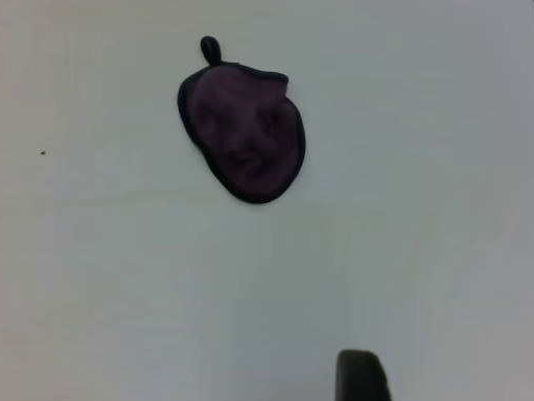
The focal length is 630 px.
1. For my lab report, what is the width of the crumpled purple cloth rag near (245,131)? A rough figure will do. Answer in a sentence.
The crumpled purple cloth rag near (245,131) is approximately 14 cm in width.
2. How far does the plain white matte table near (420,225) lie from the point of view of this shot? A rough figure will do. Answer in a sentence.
The distance from the camera to the plain white matte table near (420,225) comes out to 58 cm.
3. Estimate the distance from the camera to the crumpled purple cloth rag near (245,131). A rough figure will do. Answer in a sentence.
The distance from the camera to the crumpled purple cloth rag near (245,131) comes out to 58 cm.
